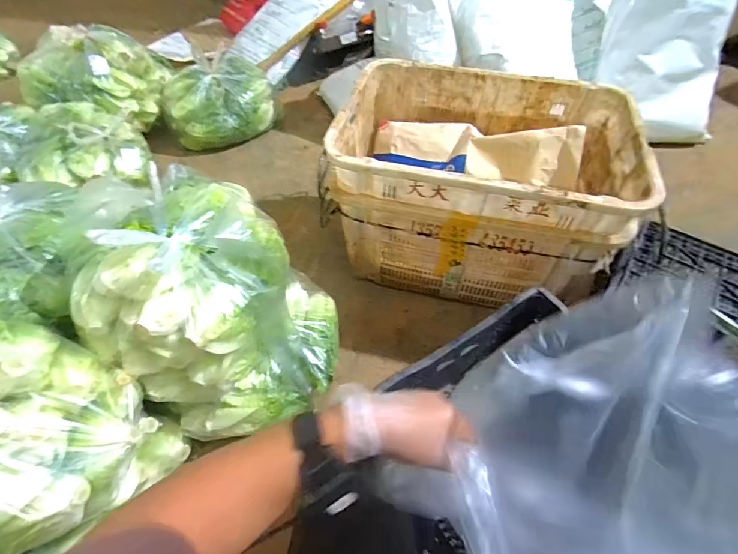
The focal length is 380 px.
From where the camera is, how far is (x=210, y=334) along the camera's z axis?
66.1cm

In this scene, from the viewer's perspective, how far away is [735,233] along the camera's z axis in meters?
1.268

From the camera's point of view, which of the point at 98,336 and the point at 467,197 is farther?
the point at 467,197

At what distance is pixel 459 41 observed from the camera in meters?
1.307

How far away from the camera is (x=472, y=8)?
124.0cm

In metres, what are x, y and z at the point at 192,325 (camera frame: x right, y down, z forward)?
(-0.304, 0.083, 0.660)

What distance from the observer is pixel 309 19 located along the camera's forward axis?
1.719m

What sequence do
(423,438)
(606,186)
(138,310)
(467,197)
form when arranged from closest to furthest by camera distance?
(423,438), (138,310), (467,197), (606,186)

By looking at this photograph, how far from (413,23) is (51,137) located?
1215 millimetres

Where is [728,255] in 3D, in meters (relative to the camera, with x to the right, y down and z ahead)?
(0.835, -0.049, 0.888)

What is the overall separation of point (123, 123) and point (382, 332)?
1137mm

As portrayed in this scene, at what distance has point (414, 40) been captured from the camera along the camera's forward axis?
4.159 ft

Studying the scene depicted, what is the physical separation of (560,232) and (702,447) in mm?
538

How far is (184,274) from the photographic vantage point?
2.229ft

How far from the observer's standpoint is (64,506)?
1.811ft

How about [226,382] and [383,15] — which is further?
[383,15]

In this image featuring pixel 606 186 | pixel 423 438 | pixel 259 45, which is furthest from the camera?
pixel 259 45

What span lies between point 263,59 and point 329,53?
31.3 cm

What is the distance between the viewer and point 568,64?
144.6 cm

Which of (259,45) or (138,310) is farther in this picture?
(259,45)

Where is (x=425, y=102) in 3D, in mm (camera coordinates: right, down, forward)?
(160, -497, 1087)

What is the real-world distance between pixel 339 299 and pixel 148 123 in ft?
3.696

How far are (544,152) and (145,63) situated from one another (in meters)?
1.481
